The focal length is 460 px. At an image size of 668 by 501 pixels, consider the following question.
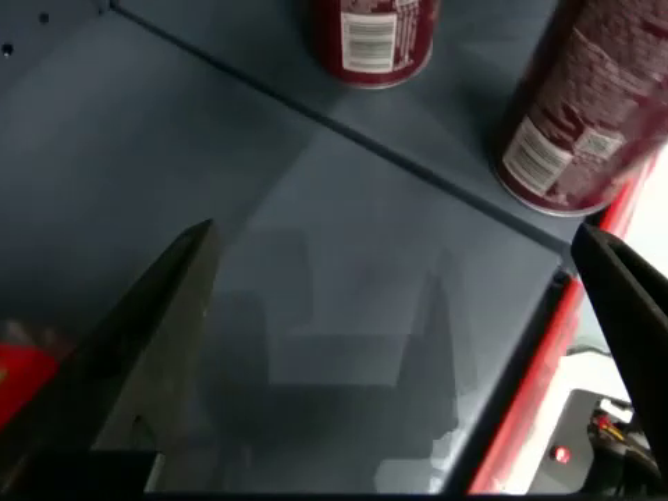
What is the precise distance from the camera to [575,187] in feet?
0.622

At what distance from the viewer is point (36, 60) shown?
258 mm

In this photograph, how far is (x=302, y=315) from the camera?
201mm

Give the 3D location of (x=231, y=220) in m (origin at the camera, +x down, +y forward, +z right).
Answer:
(-0.014, 0.220, -0.047)

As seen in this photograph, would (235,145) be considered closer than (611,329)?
No

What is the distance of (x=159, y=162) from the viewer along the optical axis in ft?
0.768

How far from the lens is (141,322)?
92 millimetres

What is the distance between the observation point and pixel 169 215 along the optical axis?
22.3 centimetres

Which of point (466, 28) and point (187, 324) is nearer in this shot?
point (187, 324)

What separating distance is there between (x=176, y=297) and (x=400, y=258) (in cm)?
12.6

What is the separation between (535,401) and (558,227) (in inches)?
3.12

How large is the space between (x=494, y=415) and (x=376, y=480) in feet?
0.179

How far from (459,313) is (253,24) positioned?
7.73 inches

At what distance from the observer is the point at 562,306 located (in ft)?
0.646

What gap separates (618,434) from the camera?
33.17 inches

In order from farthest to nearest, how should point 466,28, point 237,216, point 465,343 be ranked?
point 466,28 → point 237,216 → point 465,343

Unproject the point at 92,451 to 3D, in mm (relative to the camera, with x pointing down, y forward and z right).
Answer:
(29, 67, -34)

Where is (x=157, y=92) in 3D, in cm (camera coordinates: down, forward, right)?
(-8.3, 25.0, -9.2)

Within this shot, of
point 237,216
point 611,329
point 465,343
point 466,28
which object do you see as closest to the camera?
point 611,329

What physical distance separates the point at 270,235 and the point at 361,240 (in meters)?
0.042

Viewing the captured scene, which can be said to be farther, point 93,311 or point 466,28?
point 466,28

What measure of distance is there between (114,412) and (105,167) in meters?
0.190

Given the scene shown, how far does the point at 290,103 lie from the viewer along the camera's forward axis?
0.245 m
